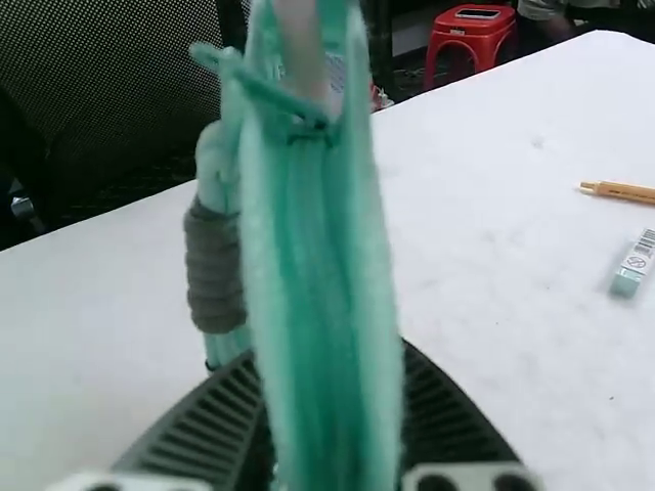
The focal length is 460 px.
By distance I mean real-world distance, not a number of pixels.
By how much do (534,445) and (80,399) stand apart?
0.262 meters

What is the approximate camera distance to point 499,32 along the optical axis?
1365 mm

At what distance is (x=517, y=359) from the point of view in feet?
0.866

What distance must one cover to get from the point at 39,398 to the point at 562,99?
0.506 m

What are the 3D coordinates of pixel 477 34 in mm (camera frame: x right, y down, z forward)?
(448, -626, 1381)

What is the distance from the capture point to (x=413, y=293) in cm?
31.5

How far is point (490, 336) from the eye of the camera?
0.279 m

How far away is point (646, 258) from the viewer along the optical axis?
0.949ft

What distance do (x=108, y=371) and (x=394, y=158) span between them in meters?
0.299

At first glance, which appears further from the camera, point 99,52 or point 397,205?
point 99,52

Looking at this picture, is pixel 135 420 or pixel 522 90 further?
pixel 522 90

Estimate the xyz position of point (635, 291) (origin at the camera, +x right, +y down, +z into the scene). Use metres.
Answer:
(0.186, 0.028, 0.280)

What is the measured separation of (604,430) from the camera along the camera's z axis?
0.742ft

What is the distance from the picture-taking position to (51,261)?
40.5cm

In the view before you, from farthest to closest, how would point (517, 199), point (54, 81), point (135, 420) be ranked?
point (54, 81) > point (517, 199) > point (135, 420)

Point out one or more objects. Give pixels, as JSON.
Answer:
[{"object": "fuzzy teal fabric pouch", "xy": [316, 224]}]

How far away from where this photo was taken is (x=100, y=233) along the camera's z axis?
419 mm

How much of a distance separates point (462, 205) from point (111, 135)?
465mm
